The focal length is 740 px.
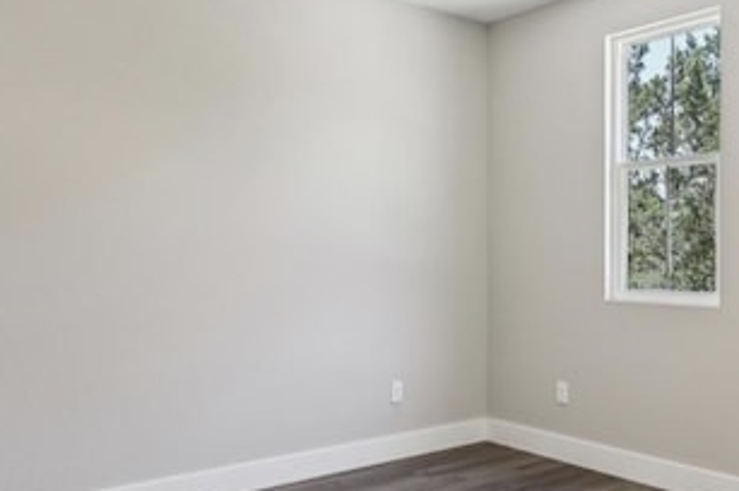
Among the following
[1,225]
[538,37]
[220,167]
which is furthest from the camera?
[538,37]

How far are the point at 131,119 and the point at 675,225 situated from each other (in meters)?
2.75

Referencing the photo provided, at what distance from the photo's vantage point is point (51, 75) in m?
3.23

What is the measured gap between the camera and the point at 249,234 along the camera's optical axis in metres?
3.79

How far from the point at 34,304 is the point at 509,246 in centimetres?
274

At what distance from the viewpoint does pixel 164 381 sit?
11.5ft

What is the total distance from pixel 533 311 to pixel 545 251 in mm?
378

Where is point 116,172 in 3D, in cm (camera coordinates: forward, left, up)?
(339, 114, 33)

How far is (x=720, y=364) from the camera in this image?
3511 millimetres

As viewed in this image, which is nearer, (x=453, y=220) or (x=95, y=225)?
(x=95, y=225)

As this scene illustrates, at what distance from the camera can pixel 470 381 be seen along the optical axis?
15.5 ft

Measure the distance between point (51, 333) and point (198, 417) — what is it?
2.63 ft

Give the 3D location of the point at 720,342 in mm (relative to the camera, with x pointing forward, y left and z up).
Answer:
(3517, -1686, -467)

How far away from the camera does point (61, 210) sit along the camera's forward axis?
10.6 feet

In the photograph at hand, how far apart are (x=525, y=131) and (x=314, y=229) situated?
1.49 m

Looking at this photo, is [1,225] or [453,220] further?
[453,220]

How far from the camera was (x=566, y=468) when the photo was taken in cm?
411

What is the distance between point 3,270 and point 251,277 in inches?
44.9

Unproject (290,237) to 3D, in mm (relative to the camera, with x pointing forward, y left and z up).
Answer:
(3937, 416, 44)

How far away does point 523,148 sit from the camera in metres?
4.56

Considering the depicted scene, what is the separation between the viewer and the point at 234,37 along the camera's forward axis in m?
3.74

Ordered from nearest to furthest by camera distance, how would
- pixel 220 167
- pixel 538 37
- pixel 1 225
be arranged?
pixel 1 225 → pixel 220 167 → pixel 538 37

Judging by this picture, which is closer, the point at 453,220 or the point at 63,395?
the point at 63,395
